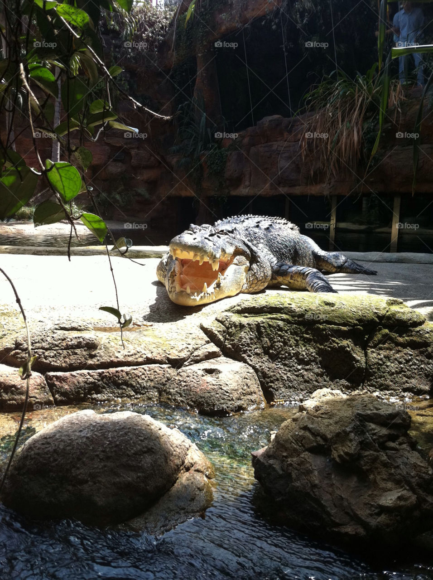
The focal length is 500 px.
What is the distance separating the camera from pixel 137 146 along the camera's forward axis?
1451 cm

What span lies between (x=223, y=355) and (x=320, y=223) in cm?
858

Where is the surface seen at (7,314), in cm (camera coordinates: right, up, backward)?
(-131, -15, -314)

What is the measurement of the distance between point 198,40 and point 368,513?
1391 cm

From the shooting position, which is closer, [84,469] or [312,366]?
[84,469]

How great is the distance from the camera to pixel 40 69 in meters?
0.89

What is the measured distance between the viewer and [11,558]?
4.81ft

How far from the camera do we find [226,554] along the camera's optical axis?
1562mm

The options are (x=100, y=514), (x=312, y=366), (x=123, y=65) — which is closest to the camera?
(x=100, y=514)

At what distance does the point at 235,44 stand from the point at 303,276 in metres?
8.43

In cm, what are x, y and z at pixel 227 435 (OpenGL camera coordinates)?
(5, -70, -243)

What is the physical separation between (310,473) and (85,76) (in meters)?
1.43

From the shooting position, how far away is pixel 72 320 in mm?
2996

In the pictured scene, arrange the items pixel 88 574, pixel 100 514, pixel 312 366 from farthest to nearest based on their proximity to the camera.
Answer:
pixel 312 366
pixel 100 514
pixel 88 574

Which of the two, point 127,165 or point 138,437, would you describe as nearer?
point 138,437

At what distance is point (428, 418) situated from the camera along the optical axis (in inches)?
106

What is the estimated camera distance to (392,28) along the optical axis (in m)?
10.9

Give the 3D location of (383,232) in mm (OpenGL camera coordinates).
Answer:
(3378, 1157, -10117)

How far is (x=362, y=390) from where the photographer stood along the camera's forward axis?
120 inches

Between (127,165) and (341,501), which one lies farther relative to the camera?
(127,165)

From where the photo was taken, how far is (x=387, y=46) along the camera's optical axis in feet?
38.3

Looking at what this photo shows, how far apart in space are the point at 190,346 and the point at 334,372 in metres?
0.90

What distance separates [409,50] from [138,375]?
7.09 feet
